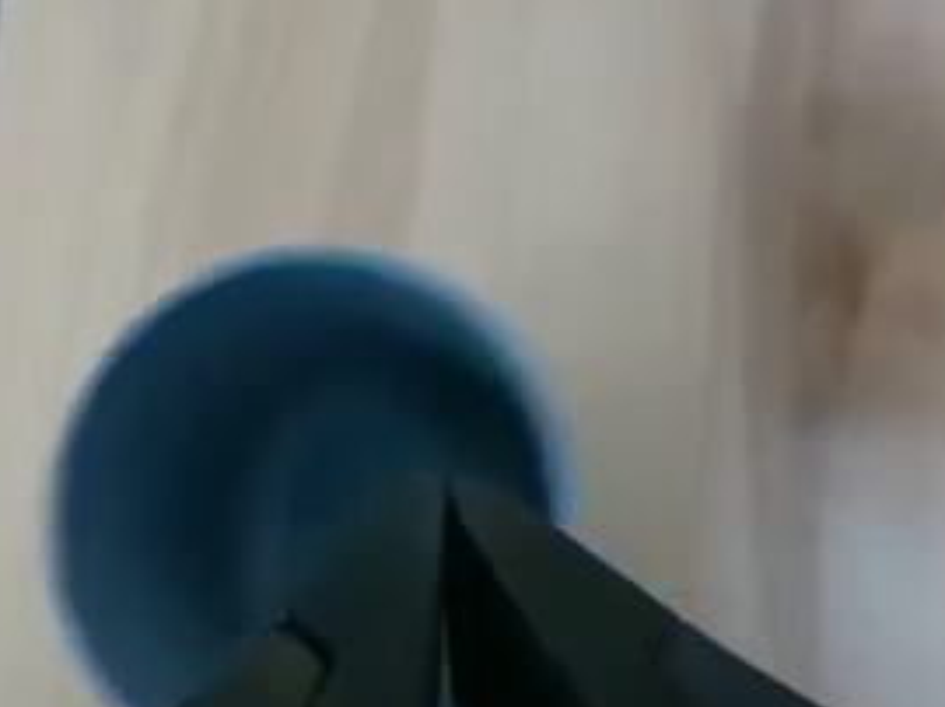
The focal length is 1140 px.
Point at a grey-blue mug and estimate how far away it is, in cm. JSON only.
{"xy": [313, 379], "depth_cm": 23.3}
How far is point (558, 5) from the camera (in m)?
0.29
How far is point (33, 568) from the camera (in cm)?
28.1
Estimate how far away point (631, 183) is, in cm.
27.2
